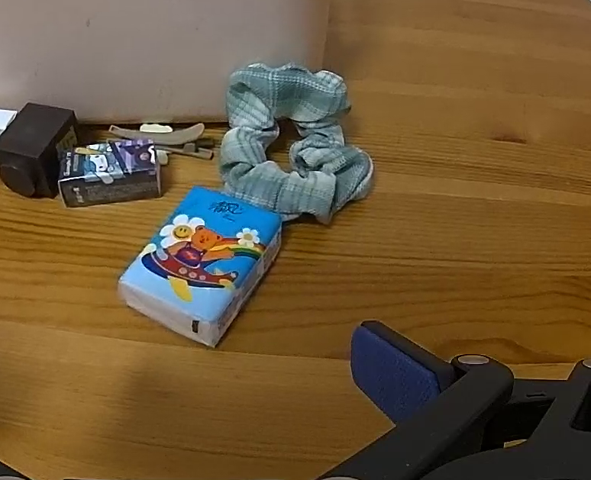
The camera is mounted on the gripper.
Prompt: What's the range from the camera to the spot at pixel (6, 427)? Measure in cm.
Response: 20.5

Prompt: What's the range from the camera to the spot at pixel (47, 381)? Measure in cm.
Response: 22.0

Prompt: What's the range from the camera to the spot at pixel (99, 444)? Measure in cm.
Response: 20.6

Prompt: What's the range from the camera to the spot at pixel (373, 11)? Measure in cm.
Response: 41.9

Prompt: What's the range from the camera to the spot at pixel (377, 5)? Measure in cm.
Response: 42.6

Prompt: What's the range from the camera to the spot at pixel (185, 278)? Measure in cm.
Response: 23.6

